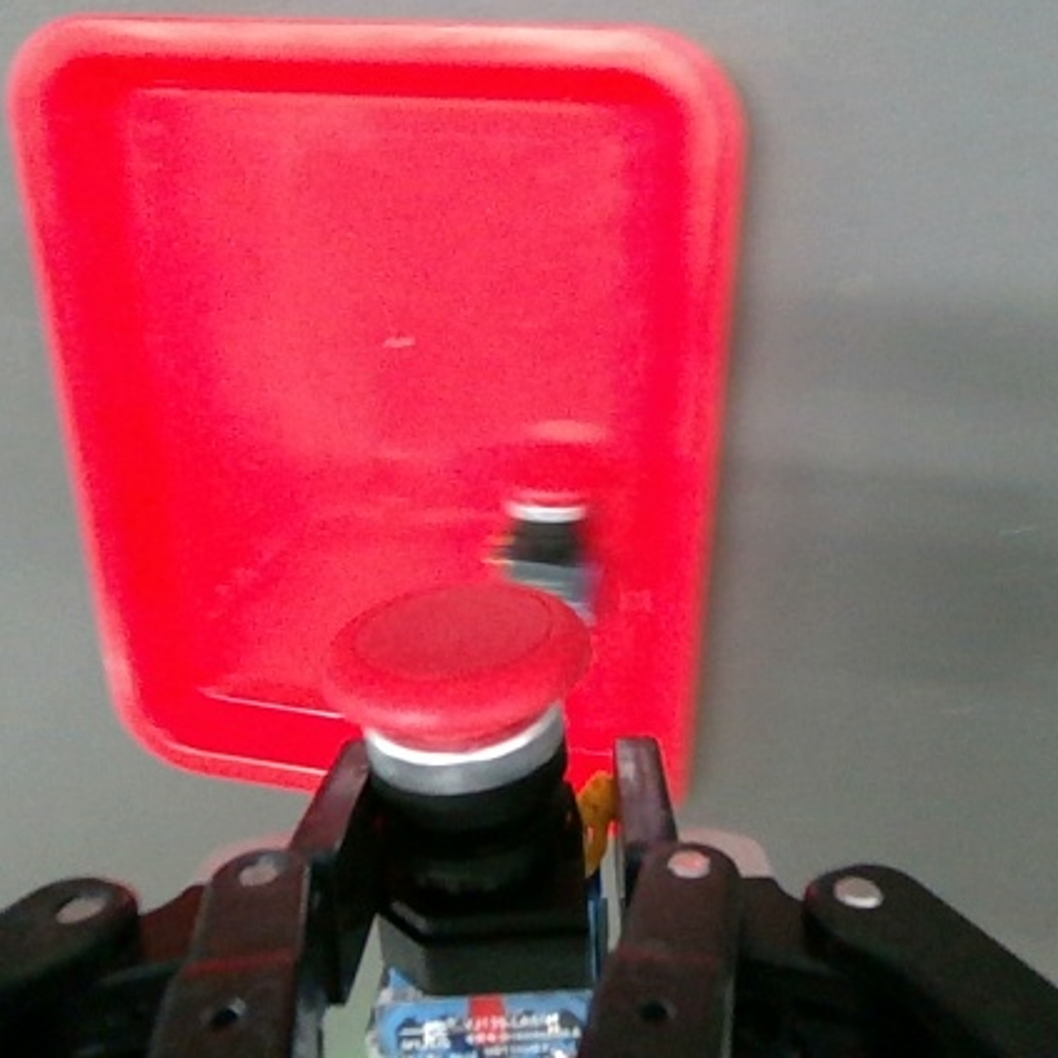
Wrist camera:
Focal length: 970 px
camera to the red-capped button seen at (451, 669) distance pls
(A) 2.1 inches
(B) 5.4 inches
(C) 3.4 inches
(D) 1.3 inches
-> (B) 5.4 inches
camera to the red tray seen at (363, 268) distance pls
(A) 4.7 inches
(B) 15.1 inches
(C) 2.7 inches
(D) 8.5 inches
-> (B) 15.1 inches
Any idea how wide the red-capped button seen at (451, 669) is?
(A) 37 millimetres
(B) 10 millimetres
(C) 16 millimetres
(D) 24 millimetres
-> (A) 37 millimetres
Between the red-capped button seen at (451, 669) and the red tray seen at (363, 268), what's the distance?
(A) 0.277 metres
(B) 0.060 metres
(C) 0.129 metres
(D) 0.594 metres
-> (A) 0.277 metres
